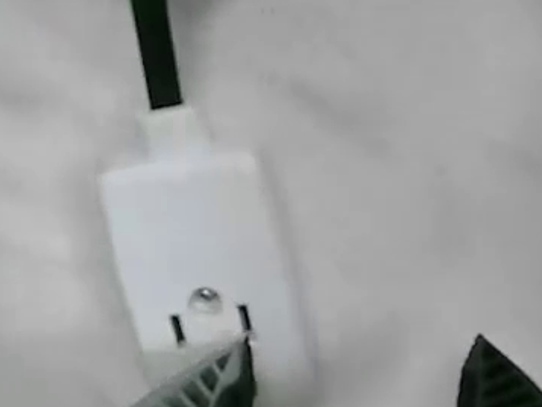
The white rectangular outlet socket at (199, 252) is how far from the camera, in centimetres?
12.2 centimeters.
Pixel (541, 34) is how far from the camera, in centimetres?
10.9 centimeters.
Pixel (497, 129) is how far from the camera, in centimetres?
11.6 centimeters.
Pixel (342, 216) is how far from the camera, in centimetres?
12.3 centimeters.
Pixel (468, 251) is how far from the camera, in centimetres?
12.6 centimeters.
